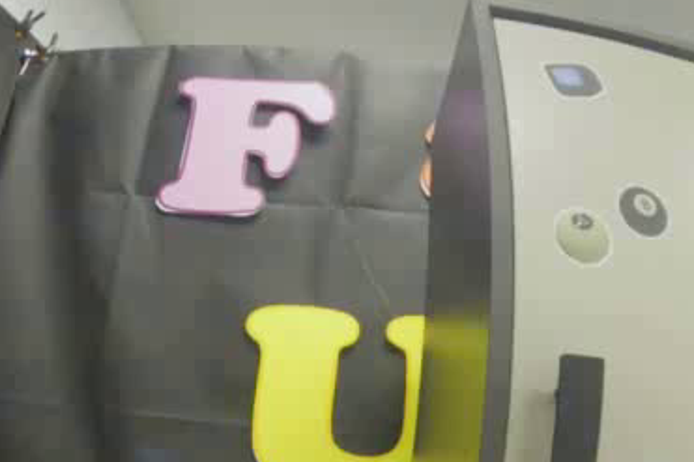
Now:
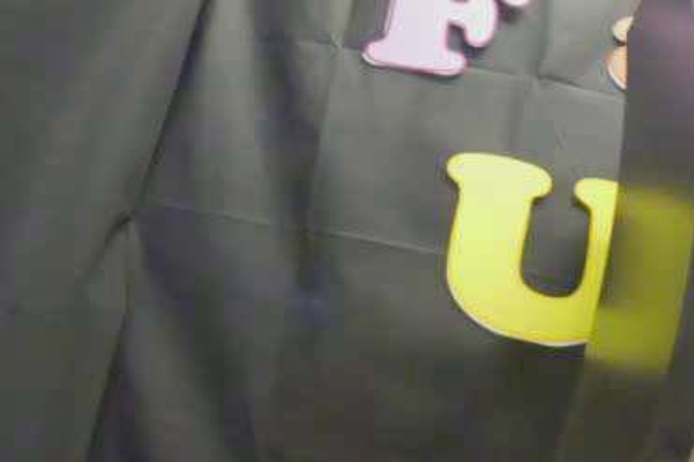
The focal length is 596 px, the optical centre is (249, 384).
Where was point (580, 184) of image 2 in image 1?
[392, 324]
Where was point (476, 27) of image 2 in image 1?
[276, 154]
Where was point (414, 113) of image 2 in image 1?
[211, 264]
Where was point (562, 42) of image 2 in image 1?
[370, 158]
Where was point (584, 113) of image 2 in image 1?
[393, 239]
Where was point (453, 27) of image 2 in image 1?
[252, 157]
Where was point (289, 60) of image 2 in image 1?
[80, 216]
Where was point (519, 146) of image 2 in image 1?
[323, 290]
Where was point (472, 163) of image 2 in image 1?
[273, 317]
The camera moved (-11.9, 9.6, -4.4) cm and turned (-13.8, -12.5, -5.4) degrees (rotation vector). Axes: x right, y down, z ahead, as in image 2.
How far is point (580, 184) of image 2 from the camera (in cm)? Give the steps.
Same point in image 1: (392, 324)
Lens distortion: too large to triangulate
Depth by eye ≈ 82.0 cm
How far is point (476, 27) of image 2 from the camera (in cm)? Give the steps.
Same point in image 1: (276, 154)
Lens distortion: too large to triangulate
Depth by eye ≈ 86.7 cm
